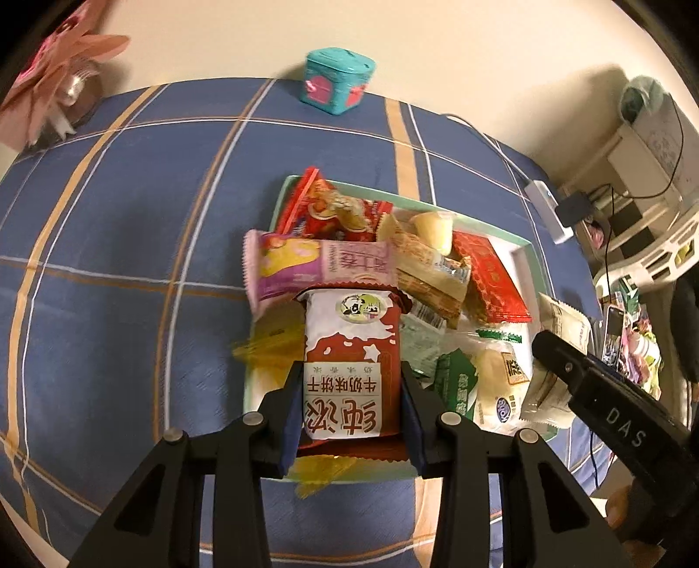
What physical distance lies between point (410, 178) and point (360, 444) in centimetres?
29.3

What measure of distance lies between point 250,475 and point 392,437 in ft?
0.197

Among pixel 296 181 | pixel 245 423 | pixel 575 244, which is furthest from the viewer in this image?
pixel 575 244

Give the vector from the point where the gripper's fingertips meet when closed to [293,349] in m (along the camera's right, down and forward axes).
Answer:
(-0.033, -0.005, 0.027)

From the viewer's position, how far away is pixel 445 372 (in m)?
0.177

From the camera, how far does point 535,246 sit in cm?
32.7

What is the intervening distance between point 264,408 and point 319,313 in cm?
4.4

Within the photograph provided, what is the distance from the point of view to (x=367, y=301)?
11.0 cm

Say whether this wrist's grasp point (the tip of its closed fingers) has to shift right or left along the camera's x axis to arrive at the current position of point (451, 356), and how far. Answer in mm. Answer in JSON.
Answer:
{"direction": "right", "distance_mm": 74}

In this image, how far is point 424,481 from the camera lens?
0.590ft

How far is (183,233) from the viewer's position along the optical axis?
20.3cm

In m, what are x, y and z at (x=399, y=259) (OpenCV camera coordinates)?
(0.038, -0.030, 0.195)

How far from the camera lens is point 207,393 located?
16.8cm

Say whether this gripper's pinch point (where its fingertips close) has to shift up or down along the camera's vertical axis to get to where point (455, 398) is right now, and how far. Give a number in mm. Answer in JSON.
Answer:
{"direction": "down", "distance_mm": 33}

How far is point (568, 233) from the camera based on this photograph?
33.9 centimetres

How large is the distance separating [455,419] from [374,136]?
34.7cm

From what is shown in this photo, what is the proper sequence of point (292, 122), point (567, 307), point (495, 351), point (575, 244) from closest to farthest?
point (567, 307) < point (495, 351) < point (292, 122) < point (575, 244)

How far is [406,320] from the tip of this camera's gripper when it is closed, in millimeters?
76

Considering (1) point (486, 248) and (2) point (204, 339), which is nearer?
(2) point (204, 339)

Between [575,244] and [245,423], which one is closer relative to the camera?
[245,423]

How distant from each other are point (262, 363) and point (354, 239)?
113 mm

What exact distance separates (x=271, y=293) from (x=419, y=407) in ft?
0.360

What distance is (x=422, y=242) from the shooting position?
203 mm

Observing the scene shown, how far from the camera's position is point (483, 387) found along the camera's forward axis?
0.567 ft

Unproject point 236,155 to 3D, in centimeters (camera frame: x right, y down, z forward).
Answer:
(-12.2, -15.7, 24.5)

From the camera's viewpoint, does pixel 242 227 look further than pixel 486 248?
No

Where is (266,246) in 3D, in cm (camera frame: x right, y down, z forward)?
(-5.2, -3.4, 16.4)
